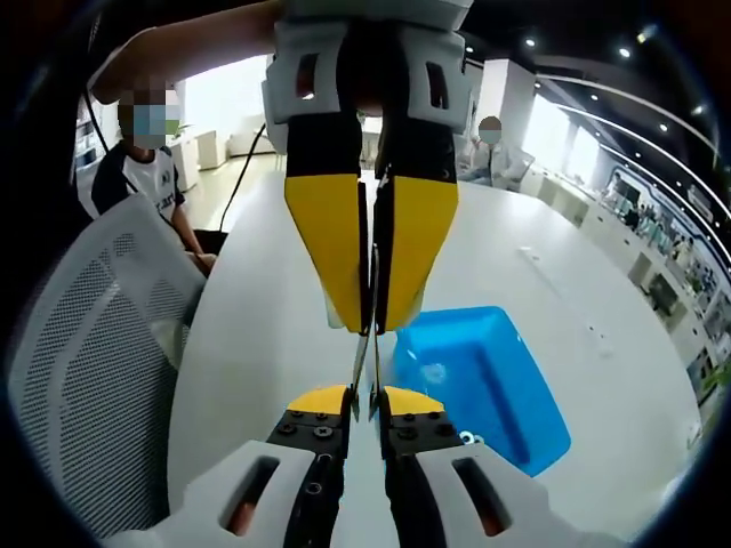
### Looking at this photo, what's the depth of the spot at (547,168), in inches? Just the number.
89.3

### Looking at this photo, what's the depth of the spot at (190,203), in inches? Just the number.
80.2

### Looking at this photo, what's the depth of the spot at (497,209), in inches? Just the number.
24.7

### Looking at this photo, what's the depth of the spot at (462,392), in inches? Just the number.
8.0

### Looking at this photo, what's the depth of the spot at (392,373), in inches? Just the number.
8.5

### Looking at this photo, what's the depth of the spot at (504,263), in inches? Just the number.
15.6

